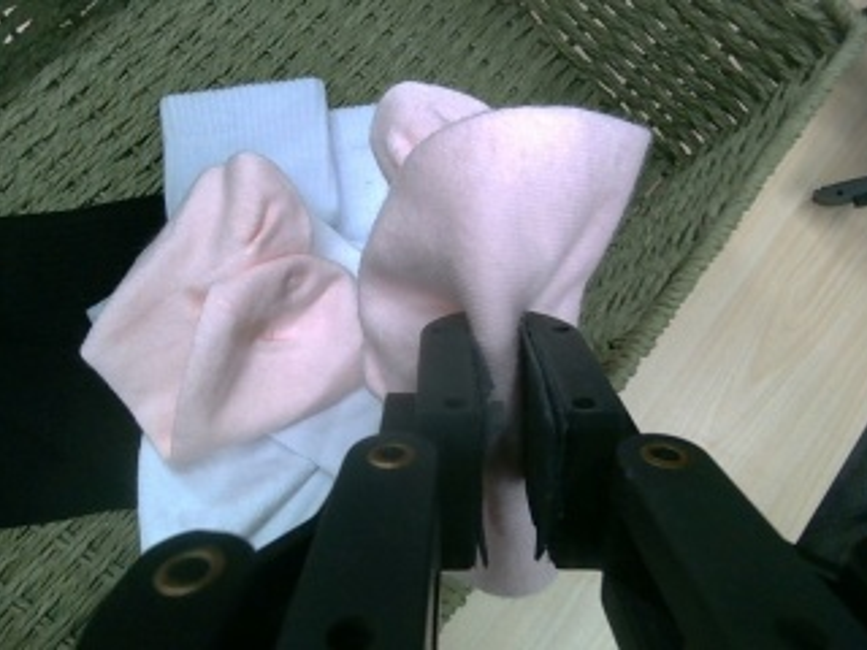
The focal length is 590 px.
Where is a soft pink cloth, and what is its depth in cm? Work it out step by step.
Location: (226, 342)
Edge pixels: (114, 388), (316, 257)
Size in pixels = √((316 - 114)² + (388 - 257)²) = 241 px
Physical size ≈ 8.3 cm
Distance from the camera = focal length · physical size / size in pixels = 590 · 8.3 / 241 = 20.3 cm
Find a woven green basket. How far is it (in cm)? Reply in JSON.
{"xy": [33, 139], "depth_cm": 24.3}
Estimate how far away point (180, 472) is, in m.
0.21
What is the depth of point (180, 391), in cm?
19.3
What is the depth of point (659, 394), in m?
0.30
